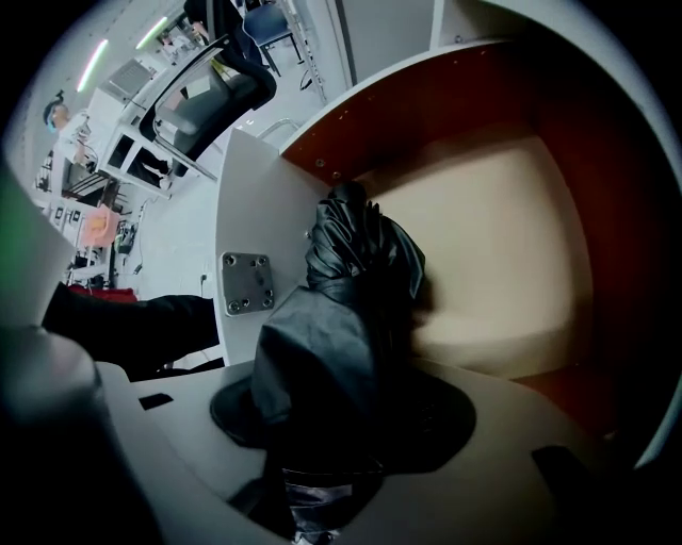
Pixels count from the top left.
Find a small metal plate and give the pixel. (Use missing if it's out of view.)
Answer: [247, 282]
